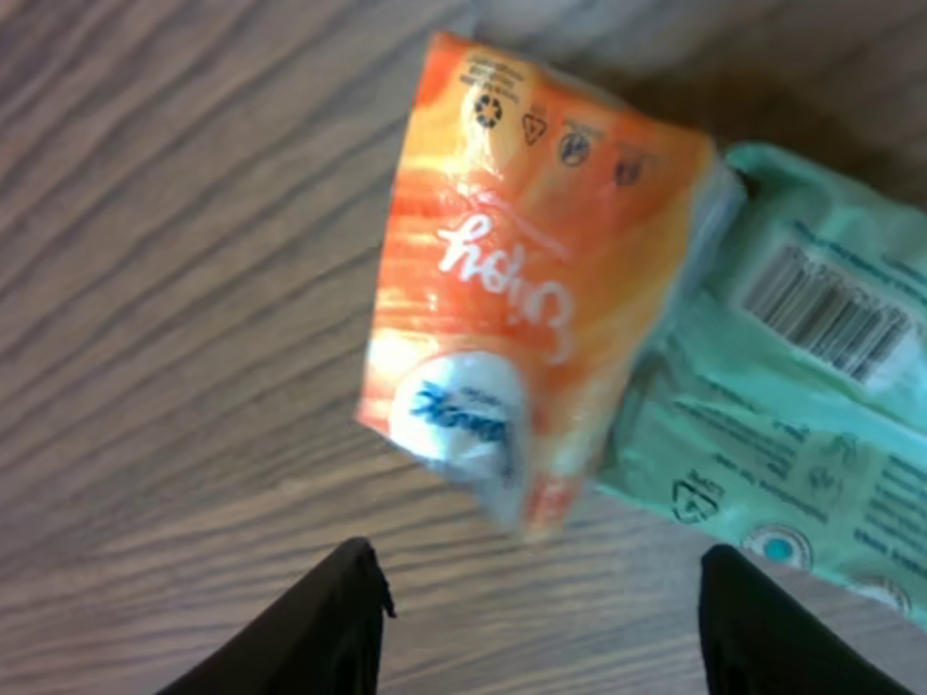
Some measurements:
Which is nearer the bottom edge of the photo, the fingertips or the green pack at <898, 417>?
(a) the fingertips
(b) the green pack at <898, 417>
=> (a)
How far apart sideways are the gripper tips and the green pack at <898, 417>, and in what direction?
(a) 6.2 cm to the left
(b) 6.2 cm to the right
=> (b)
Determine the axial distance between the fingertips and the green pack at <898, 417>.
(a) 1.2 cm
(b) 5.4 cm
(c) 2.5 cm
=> (c)
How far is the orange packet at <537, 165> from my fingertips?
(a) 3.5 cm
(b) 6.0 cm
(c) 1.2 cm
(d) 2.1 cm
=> (b)
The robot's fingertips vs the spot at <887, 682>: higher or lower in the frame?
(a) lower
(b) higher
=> (b)
